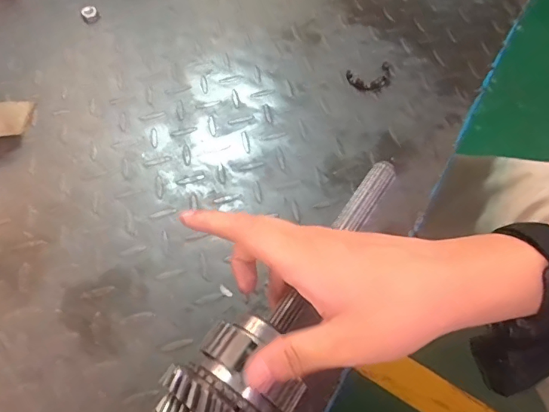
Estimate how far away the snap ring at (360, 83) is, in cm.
48.0
